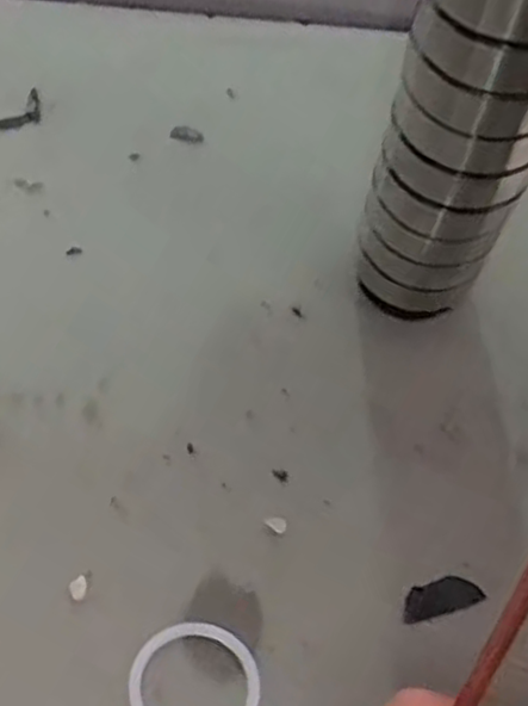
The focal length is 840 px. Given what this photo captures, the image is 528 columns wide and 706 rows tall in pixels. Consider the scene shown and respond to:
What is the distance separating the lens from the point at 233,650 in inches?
13.95

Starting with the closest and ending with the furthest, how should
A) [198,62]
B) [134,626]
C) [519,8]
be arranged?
1. [519,8]
2. [134,626]
3. [198,62]

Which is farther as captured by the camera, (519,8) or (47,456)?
(47,456)

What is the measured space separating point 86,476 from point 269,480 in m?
0.088

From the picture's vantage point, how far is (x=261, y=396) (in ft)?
1.371

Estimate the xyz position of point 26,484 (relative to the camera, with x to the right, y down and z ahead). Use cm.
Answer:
(-11.3, 6.3, 38.8)

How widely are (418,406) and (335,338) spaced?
5.6cm

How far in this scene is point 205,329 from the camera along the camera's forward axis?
0.435 metres

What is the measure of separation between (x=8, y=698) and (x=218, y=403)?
0.548ft

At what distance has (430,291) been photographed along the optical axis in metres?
0.416

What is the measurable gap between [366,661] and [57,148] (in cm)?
32.8

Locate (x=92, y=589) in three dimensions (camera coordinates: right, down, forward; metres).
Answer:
(-0.077, 0.106, 0.364)

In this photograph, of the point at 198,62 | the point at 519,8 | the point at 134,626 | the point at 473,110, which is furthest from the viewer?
the point at 198,62

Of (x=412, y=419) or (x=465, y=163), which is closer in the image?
(x=465, y=163)

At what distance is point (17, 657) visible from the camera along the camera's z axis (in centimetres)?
34.6

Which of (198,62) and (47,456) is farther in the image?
(198,62)

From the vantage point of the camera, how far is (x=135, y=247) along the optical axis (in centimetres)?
46.8

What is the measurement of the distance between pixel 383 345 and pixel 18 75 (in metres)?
0.271

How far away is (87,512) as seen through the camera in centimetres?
38.3

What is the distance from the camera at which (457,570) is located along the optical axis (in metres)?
0.380

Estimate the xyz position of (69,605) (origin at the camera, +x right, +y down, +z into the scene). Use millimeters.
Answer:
(-86, 112, 359)

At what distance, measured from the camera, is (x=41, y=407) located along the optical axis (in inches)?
16.14

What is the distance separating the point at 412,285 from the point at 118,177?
0.614ft
